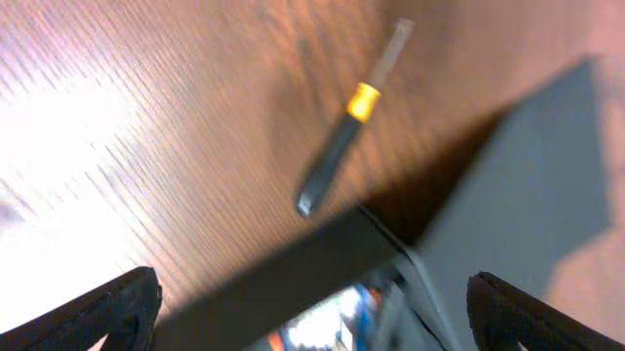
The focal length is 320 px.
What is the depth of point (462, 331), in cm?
21.1
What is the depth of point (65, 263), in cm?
20.3
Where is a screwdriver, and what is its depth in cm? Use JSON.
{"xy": [344, 144], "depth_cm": 21.9}
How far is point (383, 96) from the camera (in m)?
0.226
